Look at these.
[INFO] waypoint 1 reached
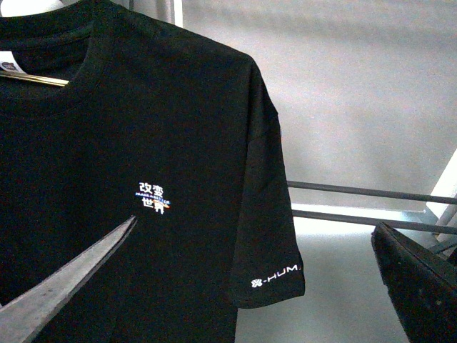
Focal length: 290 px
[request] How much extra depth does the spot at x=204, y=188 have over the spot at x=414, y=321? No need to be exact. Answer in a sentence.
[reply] Taking the spot at x=414, y=321 as the reference, the spot at x=204, y=188 is farther away by 264 mm.
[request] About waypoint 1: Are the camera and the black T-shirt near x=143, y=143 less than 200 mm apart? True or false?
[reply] false
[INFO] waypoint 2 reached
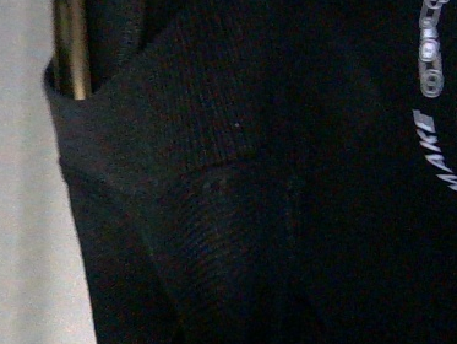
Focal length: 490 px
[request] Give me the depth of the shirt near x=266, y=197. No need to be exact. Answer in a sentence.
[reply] Seen from the camera, the shirt near x=266, y=197 lies at a depth of 65 mm.
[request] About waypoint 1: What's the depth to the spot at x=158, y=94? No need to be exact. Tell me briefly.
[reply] The spot at x=158, y=94 is at a depth of 280 mm.
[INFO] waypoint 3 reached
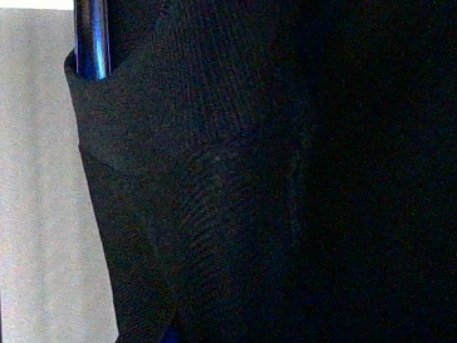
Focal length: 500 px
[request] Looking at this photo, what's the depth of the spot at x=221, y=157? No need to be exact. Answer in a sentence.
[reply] From the lens, the spot at x=221, y=157 is about 65 mm away.
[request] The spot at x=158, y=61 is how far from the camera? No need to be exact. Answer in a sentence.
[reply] The spot at x=158, y=61 appears at a camera distance of 72 mm.
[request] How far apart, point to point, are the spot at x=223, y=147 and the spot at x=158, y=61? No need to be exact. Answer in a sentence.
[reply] The vector from the spot at x=223, y=147 to the spot at x=158, y=61 has a length of 17 mm.
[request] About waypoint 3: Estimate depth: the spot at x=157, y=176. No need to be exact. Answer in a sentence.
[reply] The range from the camera to the spot at x=157, y=176 is 74 mm.
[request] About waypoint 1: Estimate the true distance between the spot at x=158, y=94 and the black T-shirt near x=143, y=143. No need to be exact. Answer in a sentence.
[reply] Measured in 3D, the distance from the spot at x=158, y=94 to the black T-shirt near x=143, y=143 is 56 mm.
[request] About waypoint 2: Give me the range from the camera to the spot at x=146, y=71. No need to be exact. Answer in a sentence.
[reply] In camera coordinates, the spot at x=146, y=71 has a depth of 71 mm.
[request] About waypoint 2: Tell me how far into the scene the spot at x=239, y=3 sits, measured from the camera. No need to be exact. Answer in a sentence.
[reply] The camera sees the spot at x=239, y=3 at a depth of 67 mm.
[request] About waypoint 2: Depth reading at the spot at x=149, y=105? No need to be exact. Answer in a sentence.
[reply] The range from the camera to the spot at x=149, y=105 is 71 mm.
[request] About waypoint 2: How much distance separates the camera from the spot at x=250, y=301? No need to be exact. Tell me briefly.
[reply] The depth of the spot at x=250, y=301 is 65 mm.
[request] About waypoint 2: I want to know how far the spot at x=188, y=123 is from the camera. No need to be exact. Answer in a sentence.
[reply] The camera sees the spot at x=188, y=123 at a depth of 67 mm.
